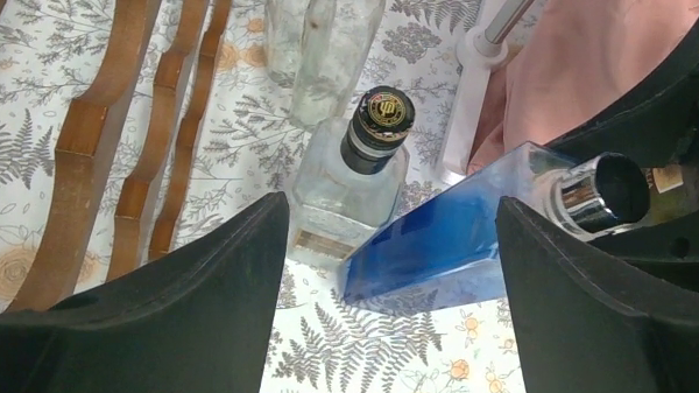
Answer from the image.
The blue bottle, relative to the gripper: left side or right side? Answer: right
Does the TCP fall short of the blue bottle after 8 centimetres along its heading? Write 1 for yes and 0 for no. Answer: 0
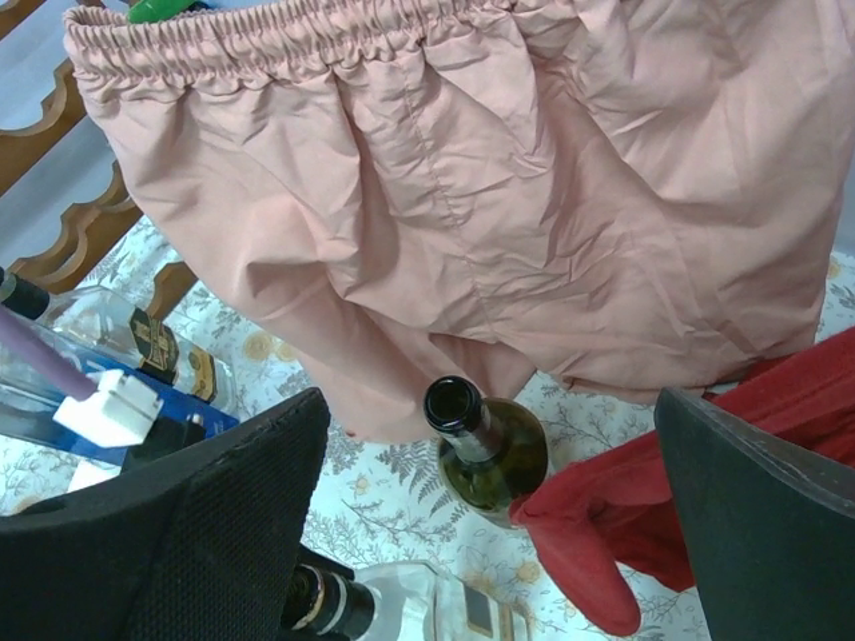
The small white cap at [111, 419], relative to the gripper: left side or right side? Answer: left
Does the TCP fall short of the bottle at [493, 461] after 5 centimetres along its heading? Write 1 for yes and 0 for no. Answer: 1
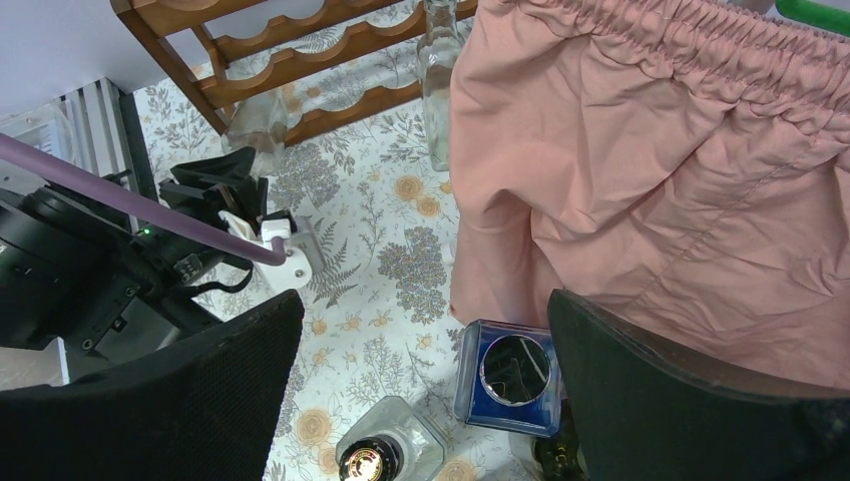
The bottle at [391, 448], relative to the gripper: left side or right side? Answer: left
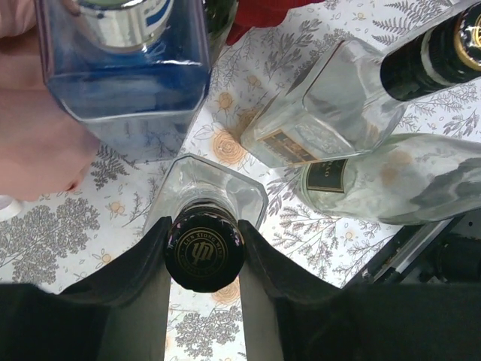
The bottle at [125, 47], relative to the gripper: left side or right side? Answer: left
